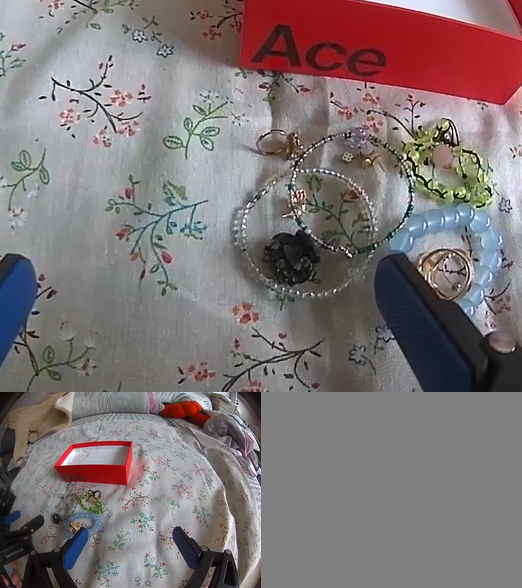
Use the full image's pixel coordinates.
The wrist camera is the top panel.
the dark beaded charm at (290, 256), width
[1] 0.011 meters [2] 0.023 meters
[2] 0.023 meters
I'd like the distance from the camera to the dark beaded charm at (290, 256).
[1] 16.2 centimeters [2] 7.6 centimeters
[1] 16.2 centimeters
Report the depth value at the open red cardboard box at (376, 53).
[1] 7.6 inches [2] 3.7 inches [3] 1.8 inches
[1] 7.6 inches
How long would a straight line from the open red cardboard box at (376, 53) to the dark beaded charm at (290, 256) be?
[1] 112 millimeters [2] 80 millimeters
[1] 112 millimeters
